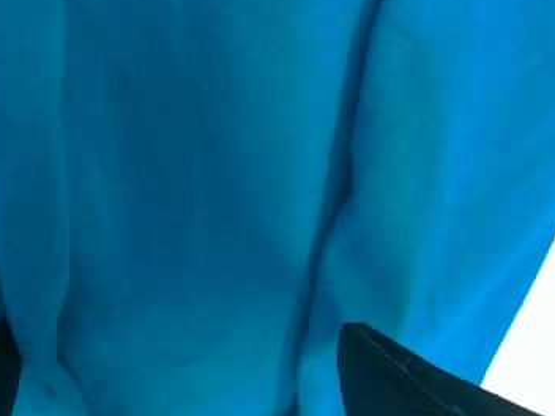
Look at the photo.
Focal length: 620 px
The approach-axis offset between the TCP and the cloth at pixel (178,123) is 2.2cm.
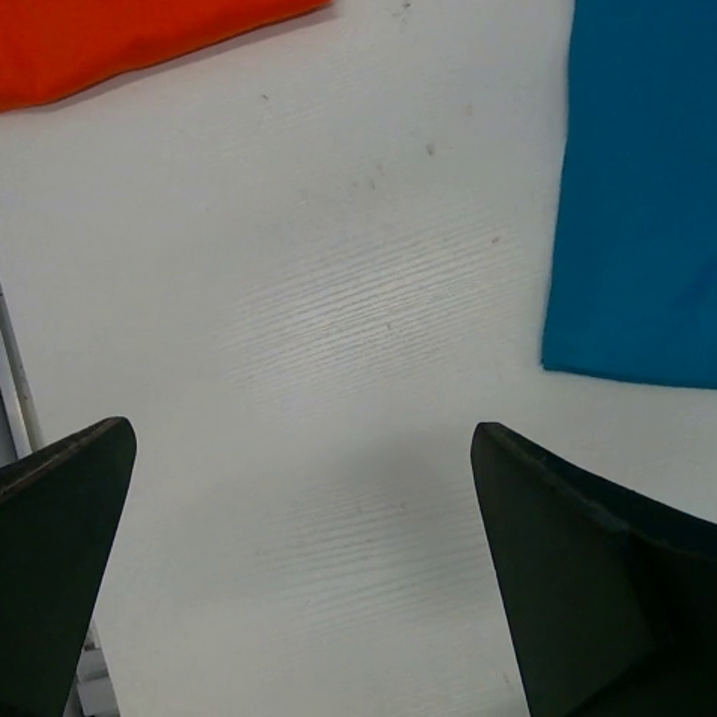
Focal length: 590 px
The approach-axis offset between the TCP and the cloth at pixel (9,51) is 28.1cm.
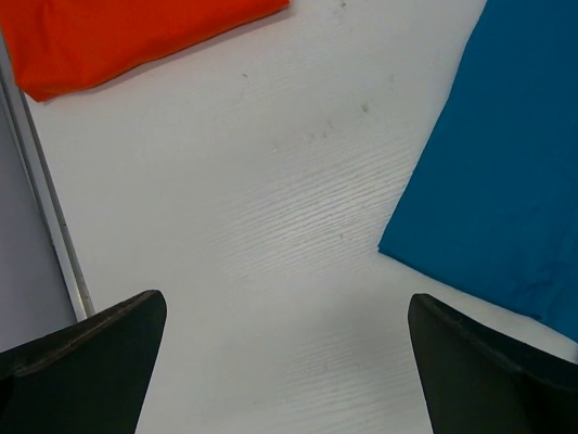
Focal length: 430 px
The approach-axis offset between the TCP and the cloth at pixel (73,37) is 27.6cm.
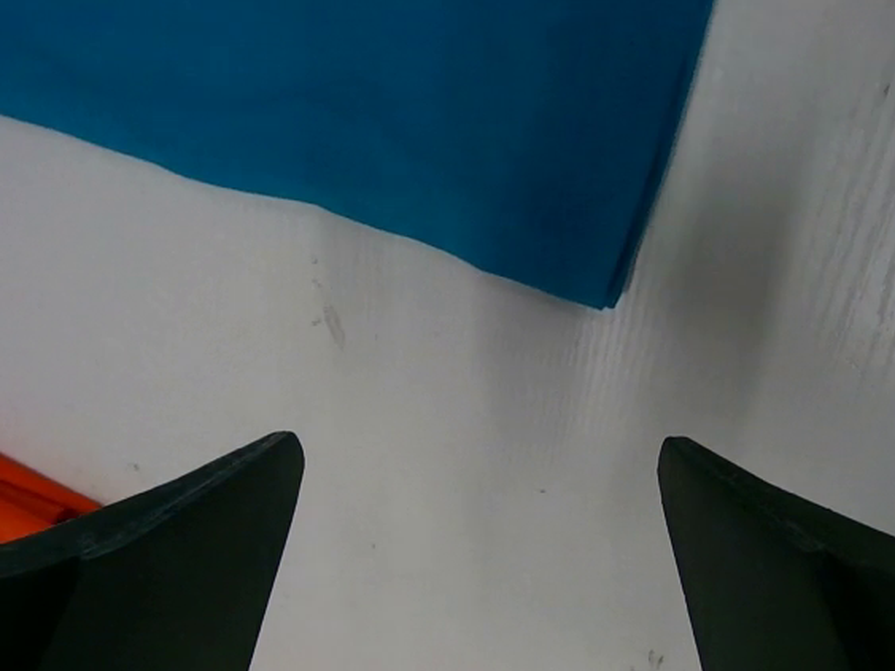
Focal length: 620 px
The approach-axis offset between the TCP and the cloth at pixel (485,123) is 9.7cm.
